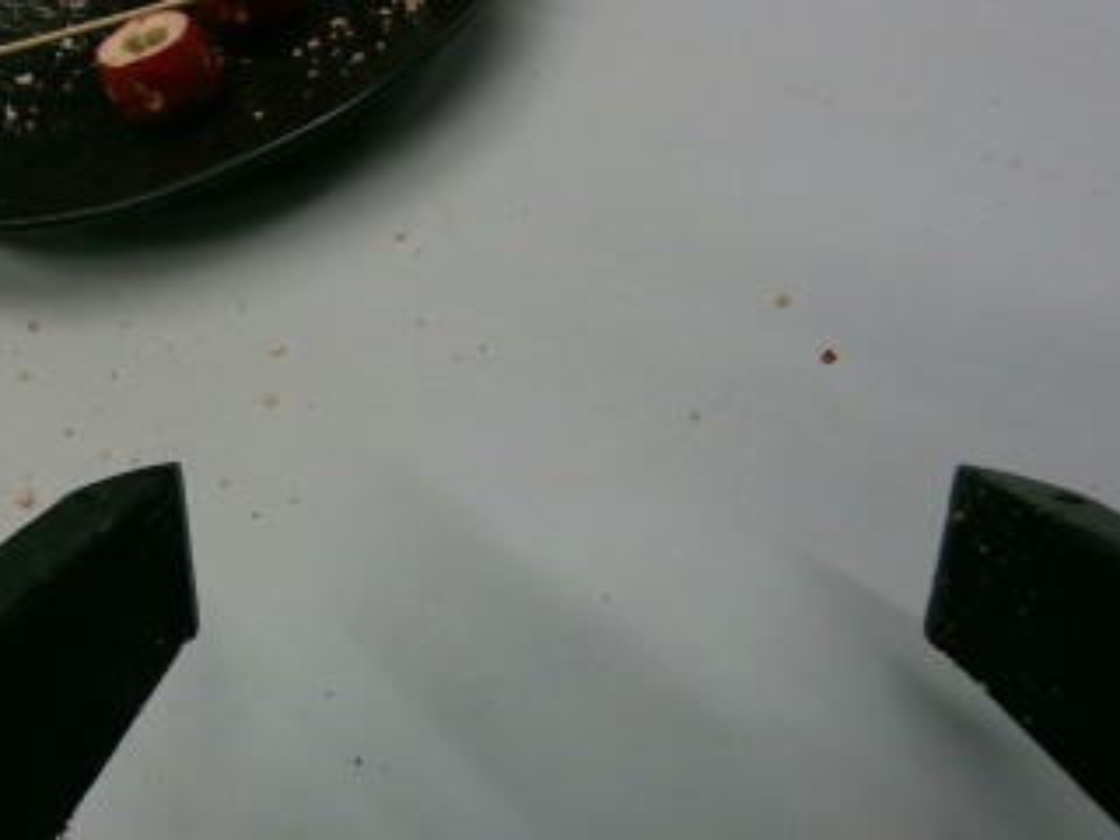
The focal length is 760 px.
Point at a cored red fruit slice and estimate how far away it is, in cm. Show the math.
Pixel: (159, 57)
Edge pixels: (105, 85), (211, 49)
Span in the image = √((211 − 105)² + (85 − 49)²) = 112 px
Actual span ≈ 2.9 cm
Distance = focal length × actual span ÷ span in the image = 760 × 2.9 ÷ 112 = 19.7 cm
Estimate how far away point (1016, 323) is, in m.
0.13
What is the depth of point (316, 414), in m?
0.15
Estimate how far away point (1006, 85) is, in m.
0.17
